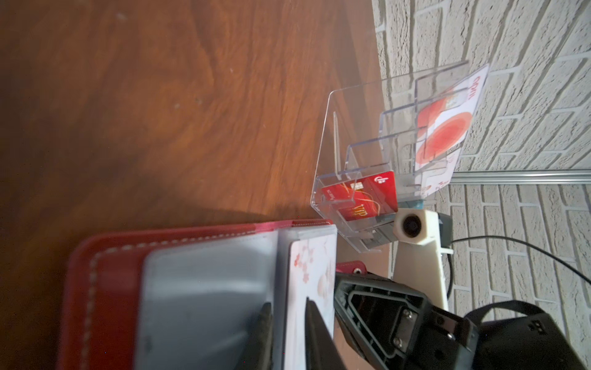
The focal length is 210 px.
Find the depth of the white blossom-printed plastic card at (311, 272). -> 116mm
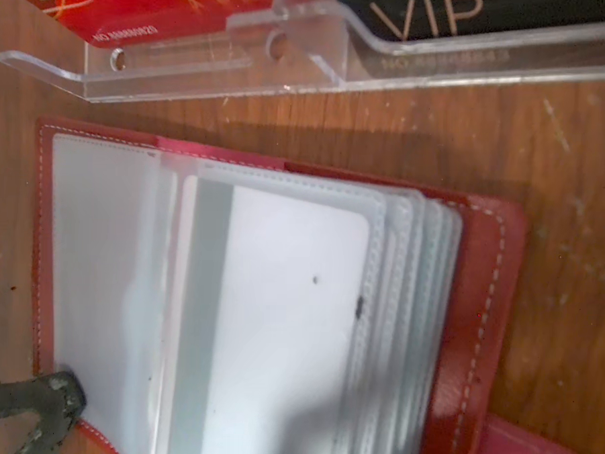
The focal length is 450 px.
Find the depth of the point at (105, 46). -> 151mm
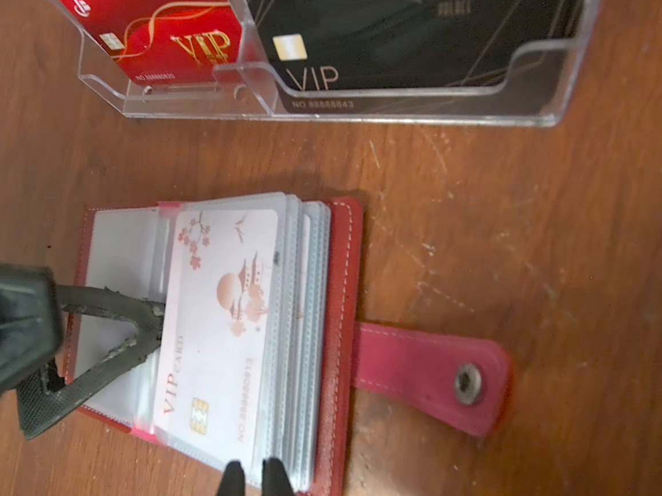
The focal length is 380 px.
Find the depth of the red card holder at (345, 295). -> 138mm
